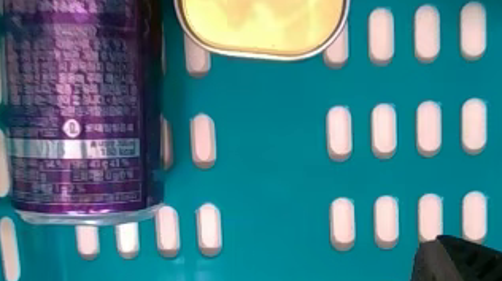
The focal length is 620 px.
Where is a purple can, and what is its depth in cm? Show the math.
Pixel: (81, 35)
Endpoints: (4, 24), (157, 19)
Apparent size = √((157 − 4)² + (24 − 19)²) = 153 px
True size ≈ 5.2 cm
Depth = focal length × true size ÷ apparent size = 620 × 5.2 ÷ 153 = 21.1 cm
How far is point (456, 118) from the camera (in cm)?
24.7
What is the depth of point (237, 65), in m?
0.25
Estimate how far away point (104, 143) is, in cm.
20.8
